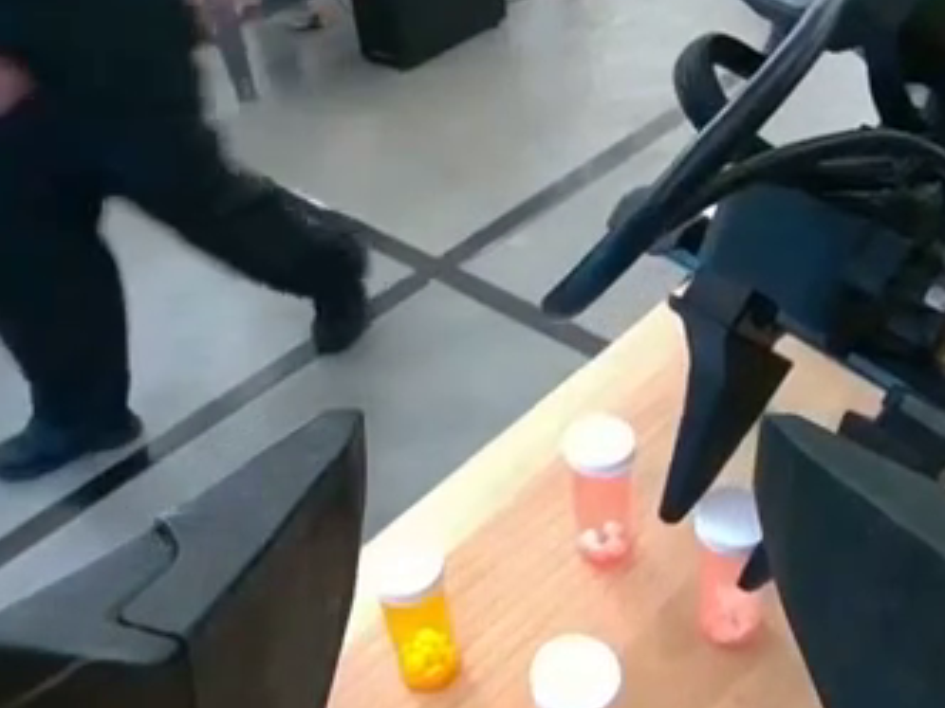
Do the gripper's fingertips sit more than 50 cm away from the pink bottle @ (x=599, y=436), measured in a straight line?
(1) Yes (2) No
=> 2
In the direction the gripper is pointing, would moving 7 cm leave the fingertips short of the white cap @ (x=576, y=675)?
(1) Yes (2) No
=> 1
With the white cap @ (x=576, y=675) as the fixed target, is the pink bottle moved down or up in the image?
(1) up (2) down
=> 2
